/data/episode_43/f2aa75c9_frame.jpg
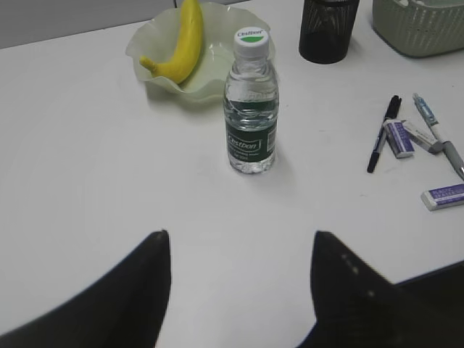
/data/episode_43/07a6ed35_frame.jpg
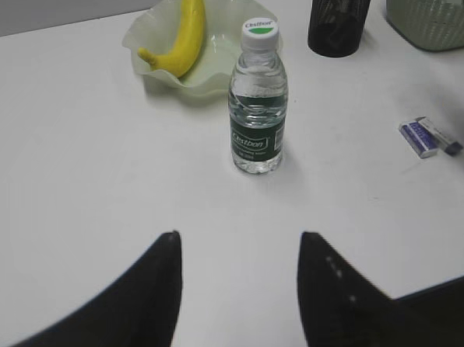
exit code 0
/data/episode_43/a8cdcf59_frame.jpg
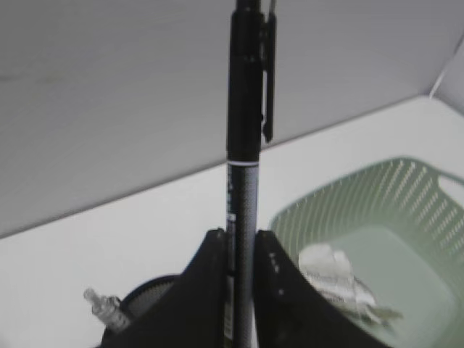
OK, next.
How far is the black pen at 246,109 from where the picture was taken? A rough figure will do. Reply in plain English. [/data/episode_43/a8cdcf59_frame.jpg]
Close to 10 cm.
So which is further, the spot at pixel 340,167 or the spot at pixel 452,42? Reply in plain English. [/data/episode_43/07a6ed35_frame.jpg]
The spot at pixel 452,42 sits farther back.
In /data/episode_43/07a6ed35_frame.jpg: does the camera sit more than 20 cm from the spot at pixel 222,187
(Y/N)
Y
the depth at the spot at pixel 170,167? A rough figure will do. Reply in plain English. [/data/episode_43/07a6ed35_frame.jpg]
It's 44 cm away.
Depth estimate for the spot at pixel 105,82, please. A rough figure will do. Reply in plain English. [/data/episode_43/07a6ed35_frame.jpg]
Somewhere near 54 cm.
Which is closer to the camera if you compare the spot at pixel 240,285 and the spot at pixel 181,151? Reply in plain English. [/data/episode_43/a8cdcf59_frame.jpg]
Looks like the spot at pixel 240,285.
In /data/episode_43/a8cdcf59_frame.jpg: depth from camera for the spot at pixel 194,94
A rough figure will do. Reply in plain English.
About 36 cm from the camera.
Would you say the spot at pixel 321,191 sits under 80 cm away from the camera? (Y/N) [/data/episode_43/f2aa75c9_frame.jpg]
Y
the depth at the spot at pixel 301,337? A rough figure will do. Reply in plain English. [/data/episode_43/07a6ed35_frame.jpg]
Maybe 33 cm.
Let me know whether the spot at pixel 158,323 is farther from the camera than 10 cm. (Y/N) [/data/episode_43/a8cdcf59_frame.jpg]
N
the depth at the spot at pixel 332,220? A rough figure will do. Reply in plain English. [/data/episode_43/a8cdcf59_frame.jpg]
The camera is 36 cm from the spot at pixel 332,220.
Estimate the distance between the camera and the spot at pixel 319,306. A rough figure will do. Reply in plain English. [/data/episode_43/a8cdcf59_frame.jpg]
8 cm.
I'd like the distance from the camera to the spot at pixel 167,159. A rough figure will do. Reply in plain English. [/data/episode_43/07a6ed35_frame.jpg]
I'd estimate 45 cm.
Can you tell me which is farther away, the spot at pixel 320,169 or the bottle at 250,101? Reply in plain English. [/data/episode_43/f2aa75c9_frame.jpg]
I think the spot at pixel 320,169.
